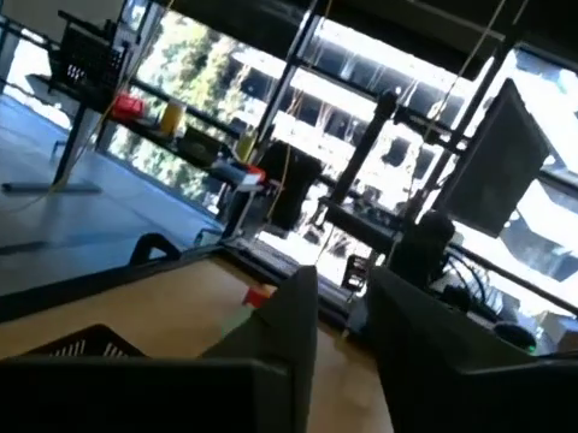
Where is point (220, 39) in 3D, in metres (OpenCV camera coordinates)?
(-0.664, -1.733, 3.827)

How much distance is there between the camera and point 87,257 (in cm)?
241.2

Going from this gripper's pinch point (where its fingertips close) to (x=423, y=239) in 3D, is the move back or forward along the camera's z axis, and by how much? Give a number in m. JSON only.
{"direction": "forward", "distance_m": 0.490}

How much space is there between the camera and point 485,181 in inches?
44.39

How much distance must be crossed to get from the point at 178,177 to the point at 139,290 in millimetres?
3529

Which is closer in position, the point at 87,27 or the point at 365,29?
the point at 87,27

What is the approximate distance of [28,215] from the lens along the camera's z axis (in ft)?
8.41

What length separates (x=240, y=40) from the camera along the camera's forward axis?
3779mm

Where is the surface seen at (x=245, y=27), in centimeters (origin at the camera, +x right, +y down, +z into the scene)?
(-42.2, -182.1, 375.7)

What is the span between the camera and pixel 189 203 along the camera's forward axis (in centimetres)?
396.2

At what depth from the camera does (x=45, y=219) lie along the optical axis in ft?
8.59

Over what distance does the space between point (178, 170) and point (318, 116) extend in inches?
58.78

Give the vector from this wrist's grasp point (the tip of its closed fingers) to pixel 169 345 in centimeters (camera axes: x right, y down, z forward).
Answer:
(-16.6, 14.5, 38.9)

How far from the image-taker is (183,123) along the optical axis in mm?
2485

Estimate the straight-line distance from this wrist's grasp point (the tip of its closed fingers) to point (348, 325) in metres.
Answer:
0.69

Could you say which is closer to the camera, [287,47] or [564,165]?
[564,165]

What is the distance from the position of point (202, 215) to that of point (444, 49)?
2.71 metres

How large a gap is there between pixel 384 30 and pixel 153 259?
343.6 cm

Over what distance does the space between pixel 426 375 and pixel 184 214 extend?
405.4 cm

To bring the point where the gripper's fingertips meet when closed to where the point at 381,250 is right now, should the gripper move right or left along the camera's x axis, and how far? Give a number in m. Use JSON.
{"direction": "right", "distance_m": 0.278}

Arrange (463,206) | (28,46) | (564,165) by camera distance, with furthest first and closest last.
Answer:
(28,46), (564,165), (463,206)

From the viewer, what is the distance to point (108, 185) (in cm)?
373.1

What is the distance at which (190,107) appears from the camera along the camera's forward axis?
3.97 metres

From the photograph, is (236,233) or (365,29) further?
(365,29)

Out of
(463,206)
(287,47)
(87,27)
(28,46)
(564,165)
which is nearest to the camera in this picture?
(463,206)

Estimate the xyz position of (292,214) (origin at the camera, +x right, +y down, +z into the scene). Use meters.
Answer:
(0.025, -0.013, 3.101)

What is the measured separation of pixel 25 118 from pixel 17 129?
1.369 ft
